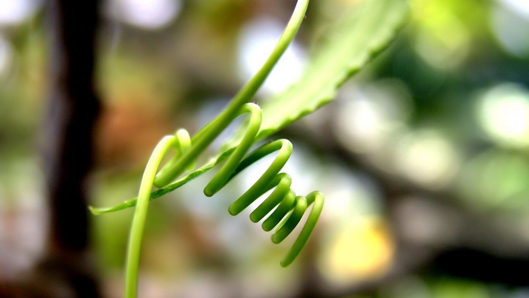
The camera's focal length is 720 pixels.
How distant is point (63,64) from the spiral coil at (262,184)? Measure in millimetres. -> roughly 58 mm
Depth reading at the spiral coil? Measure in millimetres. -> roughly 99 mm
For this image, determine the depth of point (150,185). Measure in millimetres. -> roughly 98 mm
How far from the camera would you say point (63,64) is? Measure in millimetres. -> roughly 138 mm
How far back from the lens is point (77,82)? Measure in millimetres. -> roughly 139 mm
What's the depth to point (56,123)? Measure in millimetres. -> roughly 144 mm
